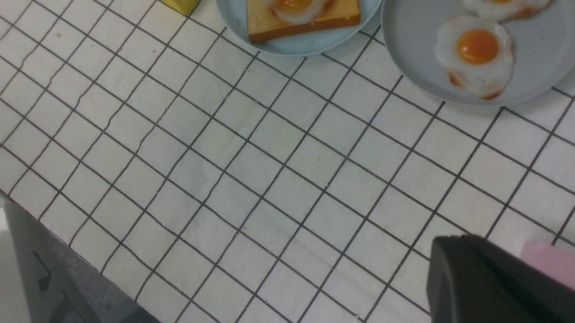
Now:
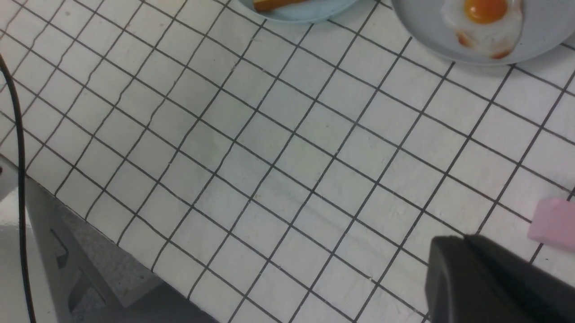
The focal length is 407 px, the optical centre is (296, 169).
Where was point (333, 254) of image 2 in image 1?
[320, 289]
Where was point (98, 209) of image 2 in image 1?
[82, 236]
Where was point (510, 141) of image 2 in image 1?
[499, 182]
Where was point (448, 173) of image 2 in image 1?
[436, 211]
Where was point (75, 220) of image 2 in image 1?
[59, 246]
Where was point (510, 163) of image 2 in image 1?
[498, 203]
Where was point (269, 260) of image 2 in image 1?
[256, 294]
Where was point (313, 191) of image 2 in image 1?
[302, 224]
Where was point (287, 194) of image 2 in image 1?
[276, 226]
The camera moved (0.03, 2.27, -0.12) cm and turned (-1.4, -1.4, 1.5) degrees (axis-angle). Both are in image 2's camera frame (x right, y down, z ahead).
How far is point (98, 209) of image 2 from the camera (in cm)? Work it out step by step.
Same point in image 1: (82, 236)
Lens distortion: small
Corrected for the turn = (82, 236) rotated by (1.4, 1.4, -1.5) degrees = (97, 230)
Disparity in y = 230 − 209 = 21 px
Pixels from centre = 230 − 169 = 61 px
Depth = (focal length × move down − pixels from centre × move ahead) ÷ disparity = (407 × 2.27 − 61 × (-0.12)) ÷ 21 = (923.89 − (-7.32)) ÷ 21 = 931.21 ÷ 21 = 44.3 cm
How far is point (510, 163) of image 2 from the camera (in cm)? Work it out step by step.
Same point in image 1: (498, 203)
Lens distortion: small
Corrected for the turn = (498, 203) rotated by (1.4, 1.4, -1.5) degrees = (511, 188)
Disparity in y = 188 − 163 = 25 px
Pixels from centre = 188 − 169 = 19 px
Depth = (focal length × move down − pixels from centre × move ahead) ÷ disparity = (407 × 2.27 − 19 × (-0.12)) ÷ 25 = (923.89 − (-2.28)) ÷ 25 = 926.17 ÷ 25 = 37.0 cm
